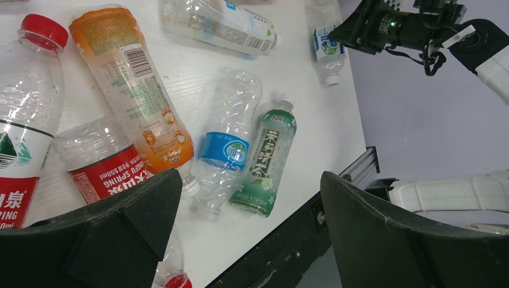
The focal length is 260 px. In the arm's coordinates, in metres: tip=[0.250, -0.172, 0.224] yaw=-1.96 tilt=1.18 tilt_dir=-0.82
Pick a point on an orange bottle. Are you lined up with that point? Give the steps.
Orange bottle: pixel (107, 35)
Where the gripper would land if it went straight down: (121, 175)
Error right in the image ≈ -0.041 m
Error up in the image ≈ 0.134 m
Image right, in the arm's axes = (cos(yaw), sin(yaw)) = (cos(-1.96), sin(-1.96)) = (-0.379, -0.925)
Image up, in the arm's axes = (-sin(yaw), cos(yaw)) = (0.925, -0.379)
Move = error right · image right + error up · image up = -0.041 · (-0.379, -0.925) + 0.134 · (0.925, -0.379) = (0.139, -0.013) m
Goal = tip + move = (0.250, -0.172) + (0.139, -0.013) = (0.389, -0.185) m
Length of the move = √(0.139² + (-0.013)²) = 0.140 m
Lined up (within 0.02 m)? 0.140 ≥ 0.02, so no
